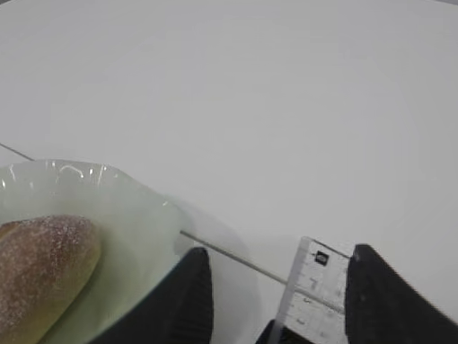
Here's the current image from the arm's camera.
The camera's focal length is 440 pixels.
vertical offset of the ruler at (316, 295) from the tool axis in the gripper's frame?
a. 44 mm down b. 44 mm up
a
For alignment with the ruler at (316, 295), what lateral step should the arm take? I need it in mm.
16 mm right
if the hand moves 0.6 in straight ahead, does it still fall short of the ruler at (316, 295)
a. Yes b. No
a
